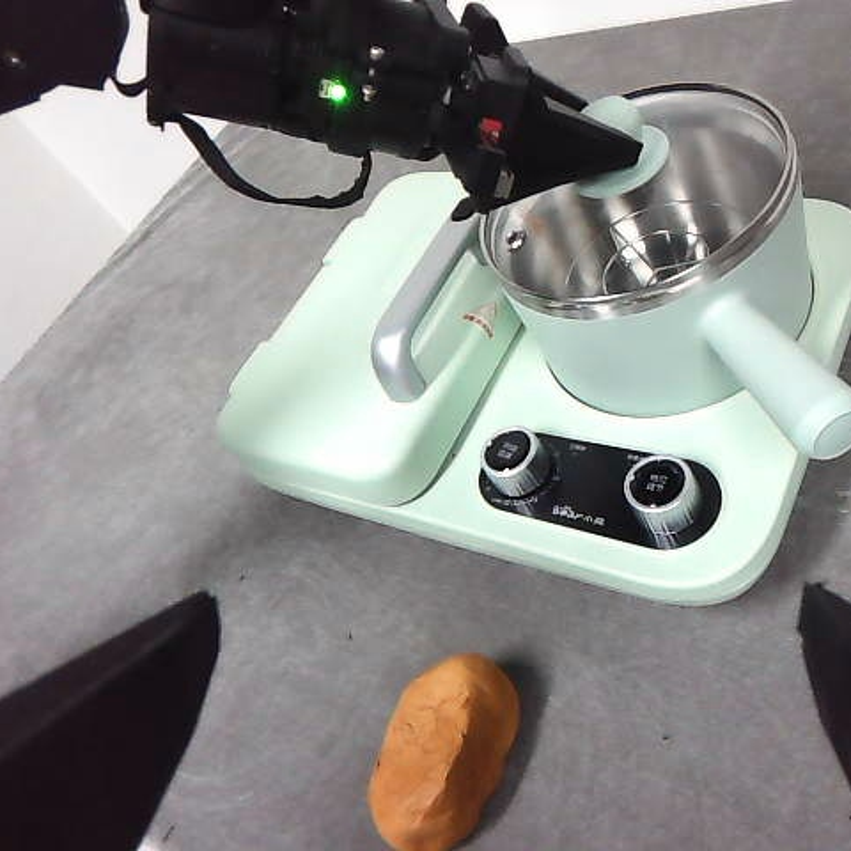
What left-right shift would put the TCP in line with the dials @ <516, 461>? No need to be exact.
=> 4 mm to the right
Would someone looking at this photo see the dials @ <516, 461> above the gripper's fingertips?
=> yes
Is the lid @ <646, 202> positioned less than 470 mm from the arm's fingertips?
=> yes
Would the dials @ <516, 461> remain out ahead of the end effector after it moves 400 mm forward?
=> no
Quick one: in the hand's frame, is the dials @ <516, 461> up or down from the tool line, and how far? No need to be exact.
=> 97 mm down
